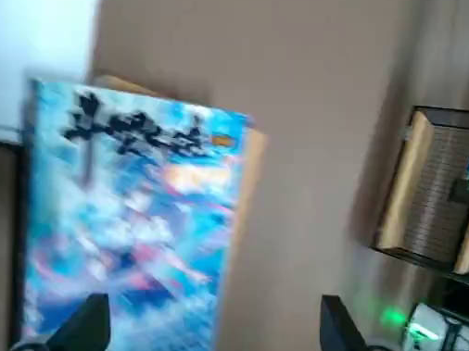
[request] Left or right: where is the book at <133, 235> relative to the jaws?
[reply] The answer is left.
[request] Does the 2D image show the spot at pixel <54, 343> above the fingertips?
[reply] No.
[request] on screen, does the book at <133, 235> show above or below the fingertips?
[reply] In the picture, the book at <133, 235> is above the fingertips.
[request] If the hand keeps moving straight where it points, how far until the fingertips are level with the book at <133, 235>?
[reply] Roughly 3.1 in.
